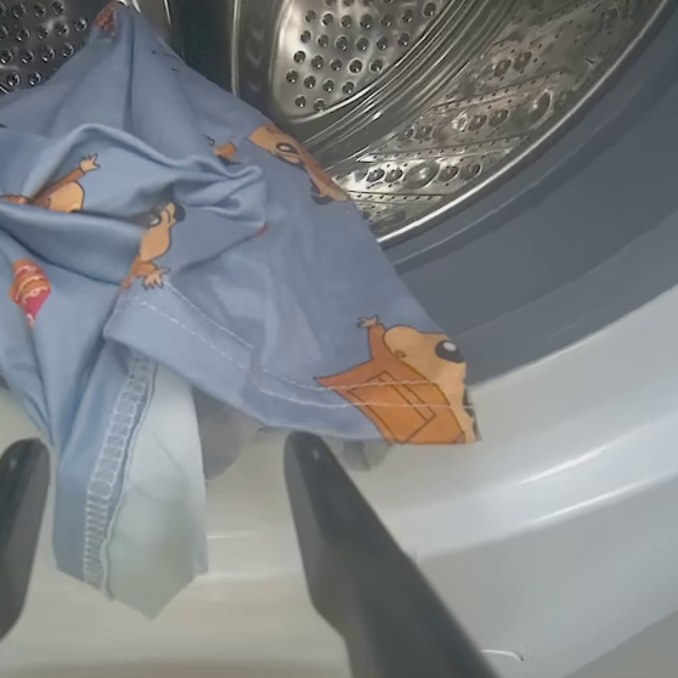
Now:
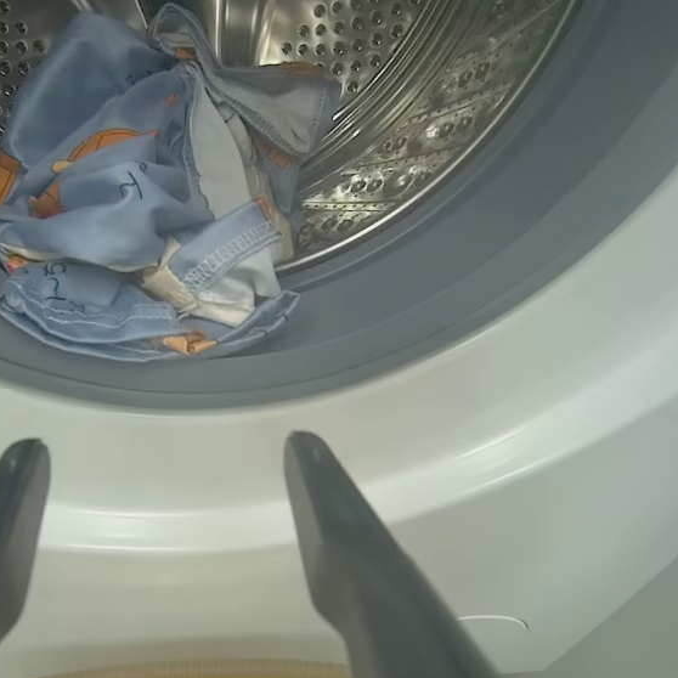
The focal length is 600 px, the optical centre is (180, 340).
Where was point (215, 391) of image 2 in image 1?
hidden
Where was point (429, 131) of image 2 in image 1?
[456, 123]
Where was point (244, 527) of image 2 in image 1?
[244, 556]
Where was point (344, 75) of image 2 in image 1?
[368, 53]
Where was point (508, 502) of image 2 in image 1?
[535, 544]
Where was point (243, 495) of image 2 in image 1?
[245, 520]
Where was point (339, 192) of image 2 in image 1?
[353, 180]
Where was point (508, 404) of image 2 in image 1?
[552, 440]
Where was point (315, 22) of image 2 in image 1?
out of view
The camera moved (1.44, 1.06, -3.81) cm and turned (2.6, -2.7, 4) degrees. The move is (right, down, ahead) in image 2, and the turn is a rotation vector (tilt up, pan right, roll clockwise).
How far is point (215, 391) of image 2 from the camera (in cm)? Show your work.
Match in image 1: hidden, so can't triangulate
Depth by eye ≈ 24.2 cm
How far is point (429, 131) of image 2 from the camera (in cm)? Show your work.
Match in image 1: (456, 123)
Lens distortion: small
With the camera's turn undone = (456, 123) rotated by (-2.6, 2.7, -4) degrees = (471, 129)
Shift in x = 471 - 429 = 42 px
Pixels from centre = 471 - 180 = 291 px
Depth = (focal length × move right - pixels from centre × move ahead) / shift = (600 × 1.44 - 291 × (-3.81)) / 42 = (864 - (-1108.71)) / 42 = 1972.71 / 42 = 47.0 cm
